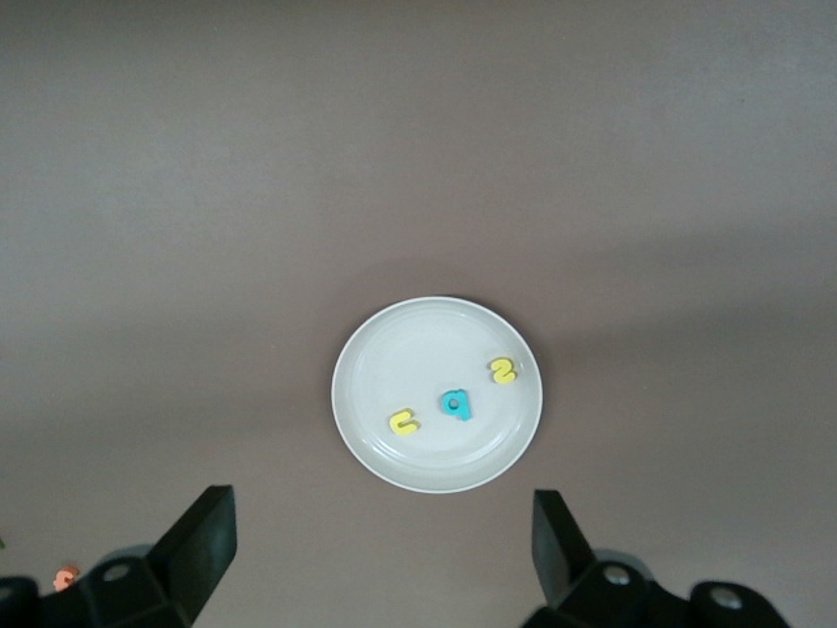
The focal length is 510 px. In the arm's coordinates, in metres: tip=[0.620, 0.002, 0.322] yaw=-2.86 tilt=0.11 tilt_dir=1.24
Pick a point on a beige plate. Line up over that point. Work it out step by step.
Beige plate: pixel (420, 342)
Going straight down, the gripper lands at: (427, 310)
Gap right in the picture ≈ -0.008 m
Gap up in the picture ≈ -0.032 m
Picture right, in the arm's axes = (cos(yaw), sin(yaw)) = (cos(-2.86), sin(-2.86)) = (-0.961, -0.278)
Picture up, in the arm's axes = (-sin(yaw), cos(yaw)) = (0.278, -0.961)
Move = gap right * picture right + gap up * picture up = -0.008 * (-0.961, -0.278) + (-0.032) * (0.278, -0.961) = (-0.001, 0.033) m
Goal = tip + move = (0.620, 0.002) + (-0.001, 0.033) = (0.619, 0.035) m
Distance to move = sqrt((-0.001)^2 + 0.033^2) = 0.033 m
Lined up before moving (within 0.02 m)? 0.033 >= 0.02, so no
